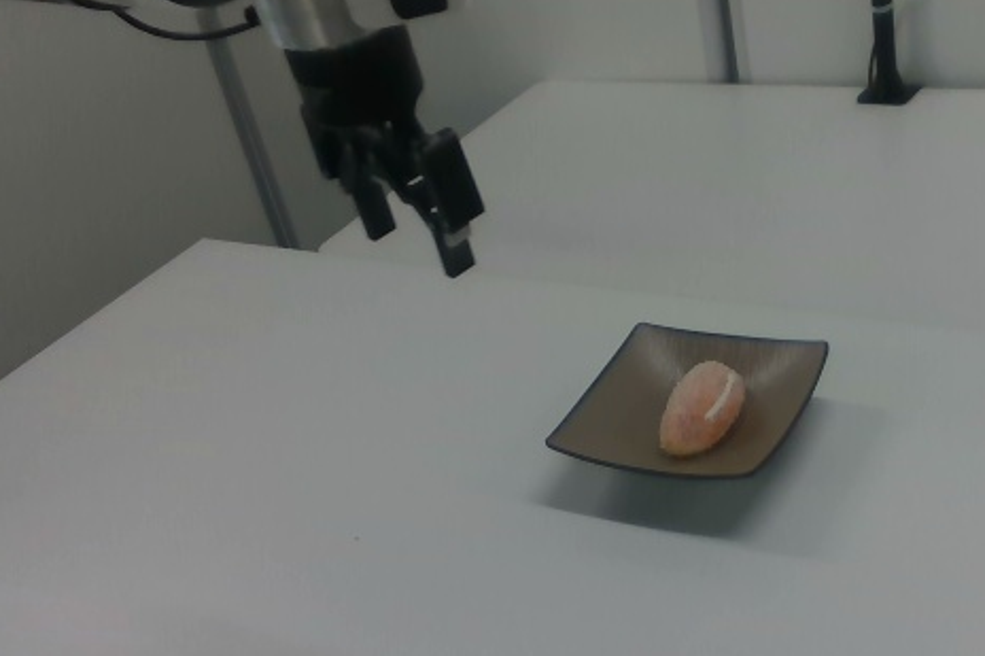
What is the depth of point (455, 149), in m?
0.785
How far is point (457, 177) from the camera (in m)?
0.790
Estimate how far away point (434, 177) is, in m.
0.779
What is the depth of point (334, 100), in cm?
77.2
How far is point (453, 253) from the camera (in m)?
0.832
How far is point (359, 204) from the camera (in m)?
0.885
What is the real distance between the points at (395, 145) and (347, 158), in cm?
6.1
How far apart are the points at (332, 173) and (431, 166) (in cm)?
13.6
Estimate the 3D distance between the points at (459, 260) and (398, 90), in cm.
11.6
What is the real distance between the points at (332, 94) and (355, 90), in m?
0.015
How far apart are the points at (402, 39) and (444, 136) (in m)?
0.063
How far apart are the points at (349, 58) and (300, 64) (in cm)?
3.2
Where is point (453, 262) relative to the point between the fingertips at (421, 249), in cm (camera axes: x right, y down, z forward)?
2.7, 1.2, -4.2
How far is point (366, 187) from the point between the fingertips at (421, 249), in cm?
5.8
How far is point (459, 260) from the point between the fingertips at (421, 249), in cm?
5.8
